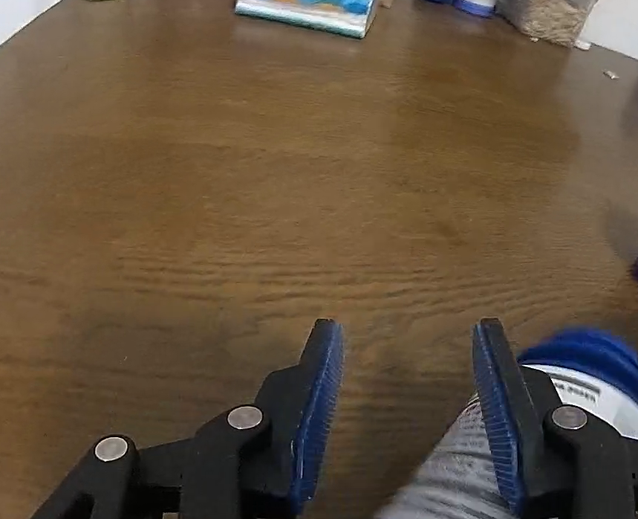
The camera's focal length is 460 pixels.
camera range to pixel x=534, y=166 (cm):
29
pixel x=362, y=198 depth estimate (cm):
24
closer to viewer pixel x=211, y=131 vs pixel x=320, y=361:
pixel x=320, y=361
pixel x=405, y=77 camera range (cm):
35
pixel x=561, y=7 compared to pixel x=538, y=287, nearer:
pixel x=538, y=287
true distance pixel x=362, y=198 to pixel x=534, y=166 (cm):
14
